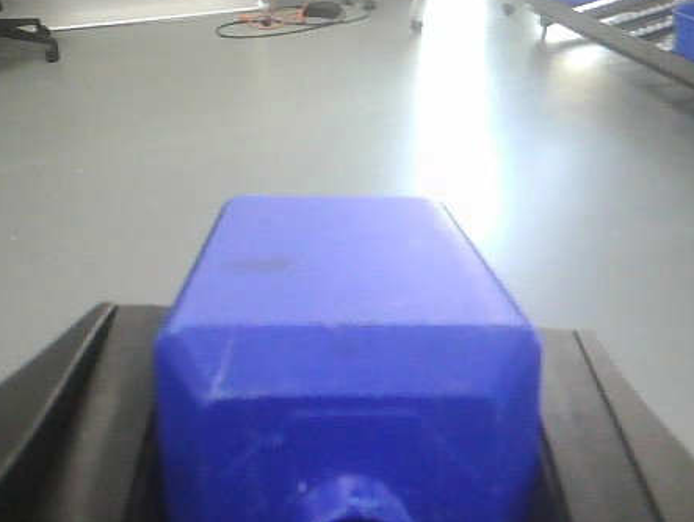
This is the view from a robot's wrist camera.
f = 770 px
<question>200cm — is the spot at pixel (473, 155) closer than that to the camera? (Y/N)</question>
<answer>N</answer>
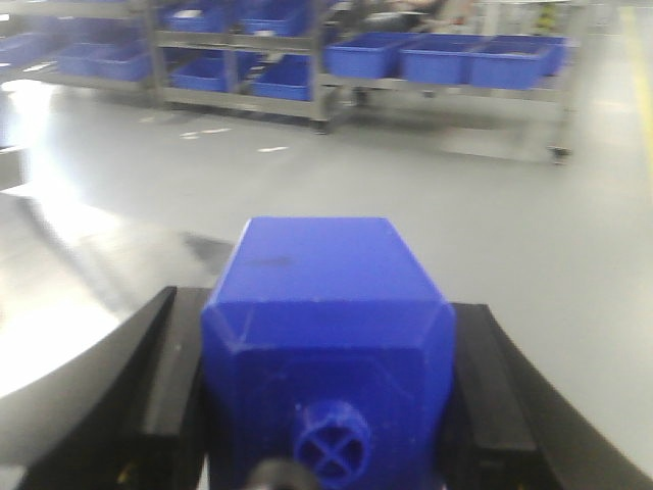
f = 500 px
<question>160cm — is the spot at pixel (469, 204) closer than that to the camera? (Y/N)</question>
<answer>N</answer>
